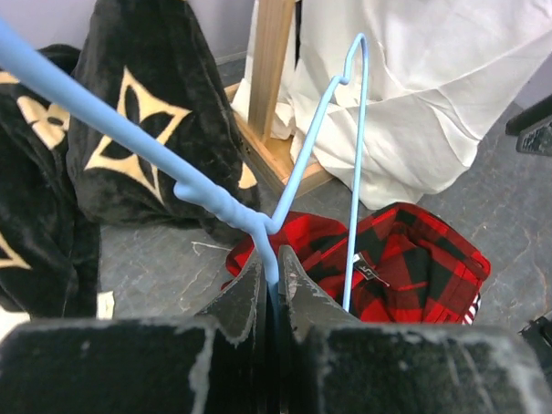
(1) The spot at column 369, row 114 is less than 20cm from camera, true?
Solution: nope
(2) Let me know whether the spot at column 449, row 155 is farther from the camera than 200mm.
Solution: yep
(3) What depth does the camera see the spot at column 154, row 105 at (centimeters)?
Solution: Its depth is about 45.5cm.
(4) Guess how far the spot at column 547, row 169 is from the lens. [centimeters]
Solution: The camera is 67.8cm from the spot at column 547, row 169.
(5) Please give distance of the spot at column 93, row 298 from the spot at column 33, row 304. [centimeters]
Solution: Just about 6.8cm.
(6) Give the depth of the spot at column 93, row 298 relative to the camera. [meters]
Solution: 0.465m, roughly.
